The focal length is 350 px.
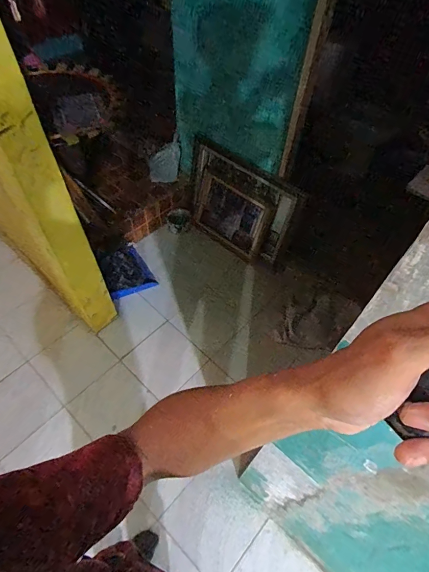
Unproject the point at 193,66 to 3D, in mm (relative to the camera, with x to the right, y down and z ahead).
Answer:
(-98, -1017, 1604)

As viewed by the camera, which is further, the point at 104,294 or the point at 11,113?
the point at 104,294

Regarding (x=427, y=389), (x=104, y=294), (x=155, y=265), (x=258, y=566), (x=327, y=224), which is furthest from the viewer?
(x=155, y=265)

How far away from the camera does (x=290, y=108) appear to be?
1.444 meters

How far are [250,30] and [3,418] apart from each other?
1831 mm

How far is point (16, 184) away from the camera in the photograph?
98.1 cm

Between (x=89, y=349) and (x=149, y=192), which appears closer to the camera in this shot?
(x=89, y=349)

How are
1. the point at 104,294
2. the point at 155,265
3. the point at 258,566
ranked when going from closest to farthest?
the point at 258,566
the point at 104,294
the point at 155,265

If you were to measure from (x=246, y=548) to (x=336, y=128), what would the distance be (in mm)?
1680

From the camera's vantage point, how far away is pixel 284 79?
137.6 cm

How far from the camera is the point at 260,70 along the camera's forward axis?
1436mm

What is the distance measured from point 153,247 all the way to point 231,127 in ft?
2.532

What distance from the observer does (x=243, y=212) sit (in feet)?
6.286

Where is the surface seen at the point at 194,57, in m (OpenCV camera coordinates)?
(-0.092, -1.041, 1.580)

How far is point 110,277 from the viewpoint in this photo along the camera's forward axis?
67.97 inches

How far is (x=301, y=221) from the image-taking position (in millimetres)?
1760

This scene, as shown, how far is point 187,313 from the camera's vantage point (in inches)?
70.96

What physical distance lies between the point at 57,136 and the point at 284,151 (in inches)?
46.02

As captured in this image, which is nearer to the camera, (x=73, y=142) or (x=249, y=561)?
(x=249, y=561)

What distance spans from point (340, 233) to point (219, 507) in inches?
51.79

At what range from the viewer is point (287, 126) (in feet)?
4.924

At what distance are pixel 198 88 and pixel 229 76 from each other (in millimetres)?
196

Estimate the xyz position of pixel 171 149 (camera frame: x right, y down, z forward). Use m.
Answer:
(-0.238, -0.760, 1.936)
